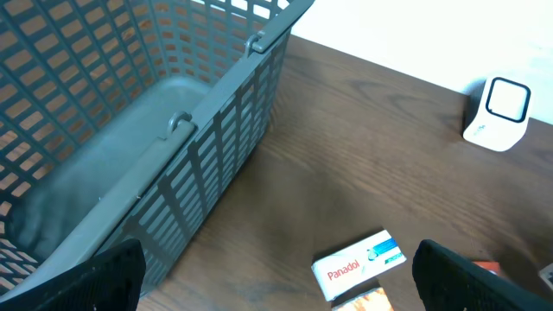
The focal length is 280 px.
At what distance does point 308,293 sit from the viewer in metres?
0.388

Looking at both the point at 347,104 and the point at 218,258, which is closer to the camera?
the point at 218,258

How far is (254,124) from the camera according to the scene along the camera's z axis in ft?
1.220

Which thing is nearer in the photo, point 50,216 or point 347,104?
point 50,216

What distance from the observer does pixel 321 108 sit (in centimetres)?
57.7

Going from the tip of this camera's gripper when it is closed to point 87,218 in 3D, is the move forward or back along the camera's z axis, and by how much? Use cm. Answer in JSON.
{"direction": "forward", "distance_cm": 4.2}

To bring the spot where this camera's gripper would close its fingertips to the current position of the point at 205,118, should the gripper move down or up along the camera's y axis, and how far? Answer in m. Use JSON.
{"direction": "up", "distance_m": 0.058}

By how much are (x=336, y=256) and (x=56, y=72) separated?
442 millimetres

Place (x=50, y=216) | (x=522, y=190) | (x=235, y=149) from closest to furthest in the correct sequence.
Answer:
1. (x=235, y=149)
2. (x=50, y=216)
3. (x=522, y=190)

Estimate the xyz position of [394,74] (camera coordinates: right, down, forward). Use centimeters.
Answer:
(27.1, -18.9, 65.5)

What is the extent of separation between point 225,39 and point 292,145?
21.3 centimetres

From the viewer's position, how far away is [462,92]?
0.637 meters

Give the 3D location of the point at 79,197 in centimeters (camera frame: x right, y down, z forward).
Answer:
(-29.0, 6.1, 40.3)

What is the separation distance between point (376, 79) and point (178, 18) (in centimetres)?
43.4

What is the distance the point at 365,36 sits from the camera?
2.100ft

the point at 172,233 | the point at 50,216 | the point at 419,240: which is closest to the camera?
the point at 172,233

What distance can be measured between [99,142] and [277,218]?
0.312 meters

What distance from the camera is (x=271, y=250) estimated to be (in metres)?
0.415

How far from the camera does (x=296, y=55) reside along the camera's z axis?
0.663 meters

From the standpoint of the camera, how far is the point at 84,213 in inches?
15.47

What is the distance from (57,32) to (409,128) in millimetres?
587

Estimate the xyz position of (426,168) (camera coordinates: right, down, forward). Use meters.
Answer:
(0.273, 0.025, 0.517)

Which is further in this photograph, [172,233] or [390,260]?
[390,260]

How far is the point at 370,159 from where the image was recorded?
51.9 centimetres

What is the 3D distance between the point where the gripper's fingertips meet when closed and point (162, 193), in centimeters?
13.8

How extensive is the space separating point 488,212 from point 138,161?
55.3 centimetres

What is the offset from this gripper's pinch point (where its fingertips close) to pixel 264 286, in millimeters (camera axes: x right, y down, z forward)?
(-18, 148, 293)
